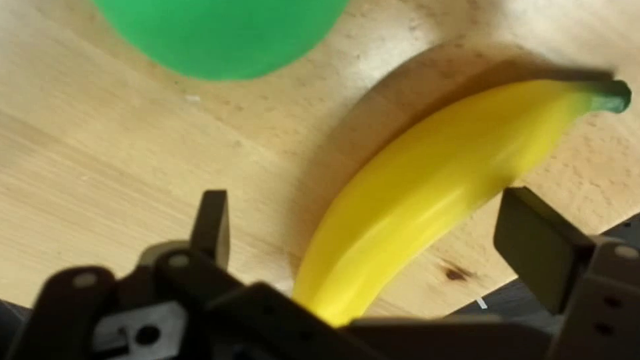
Out of the banana at pixel (425, 183) and the surface at (629, 195), the one further from the camera is the surface at (629, 195).
Along the camera's viewing axis, the surface at (66, 273) is 0.101 meters out.
In terms of distance to the camera, between the surface at (373, 218) and the surface at (4, 232) the larger belongs to the surface at (4, 232).
The 3D distance between the surface at (373, 218) and the banana at pixel (425, 183) comes to 0.020 meters.
The depth at the surface at (539, 123) is 0.148 meters.
Straight-line distance, the surface at (58, 141) to the surface at (495, 94): 0.157 meters.
The camera's distance to the surface at (495, 94) comes out to 0.155 meters.
